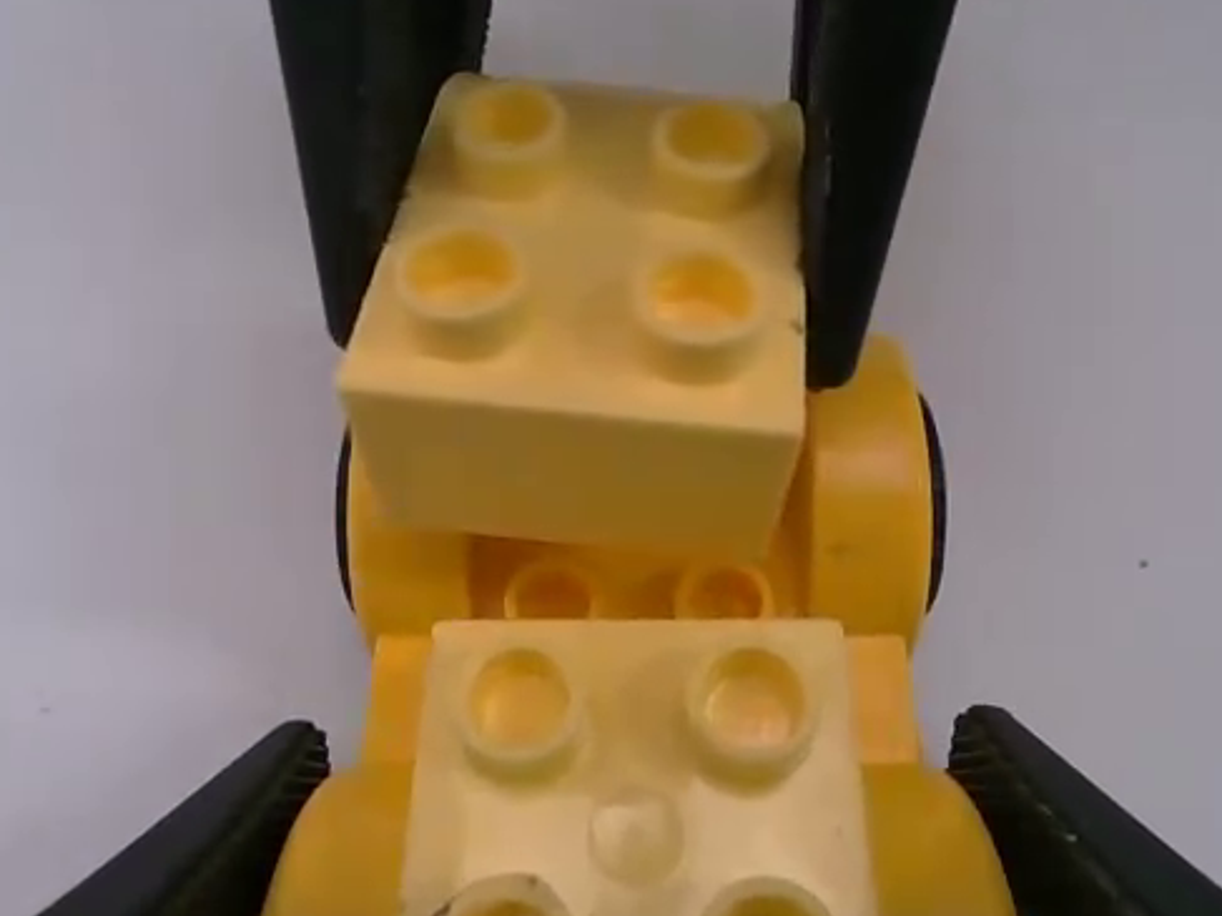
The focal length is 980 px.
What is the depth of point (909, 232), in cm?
15.4
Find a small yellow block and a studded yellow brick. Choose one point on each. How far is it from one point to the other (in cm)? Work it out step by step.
Small yellow block: at (638, 831), depth ≈ 6.6 cm
Studded yellow brick: at (570, 370), depth ≈ 7.3 cm
Difference in the image plane ≈ 3.2 cm
Depth difference = 7.3 - 6.6 = 0.7 cm
Distance = √(difference in the image plane² + depth difference²) = √(3.2² + 0.7²) = 3.3 cm
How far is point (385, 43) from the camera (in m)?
0.07
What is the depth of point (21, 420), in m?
0.14
